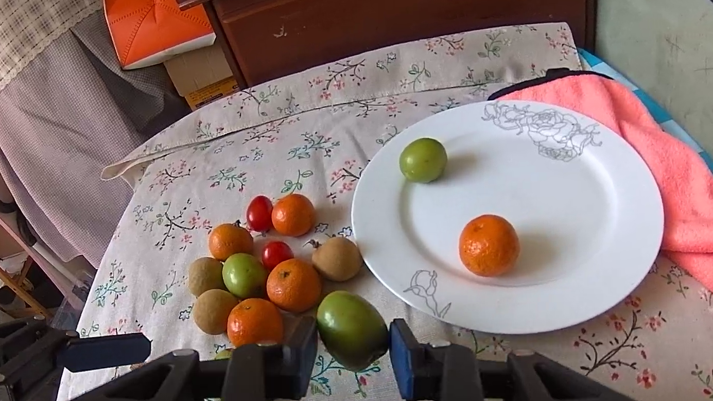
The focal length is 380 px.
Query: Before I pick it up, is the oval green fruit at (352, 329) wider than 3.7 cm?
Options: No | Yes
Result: No
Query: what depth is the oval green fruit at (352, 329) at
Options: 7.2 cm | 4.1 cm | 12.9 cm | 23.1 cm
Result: 12.9 cm
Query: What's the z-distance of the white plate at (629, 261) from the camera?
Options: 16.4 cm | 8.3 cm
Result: 16.4 cm
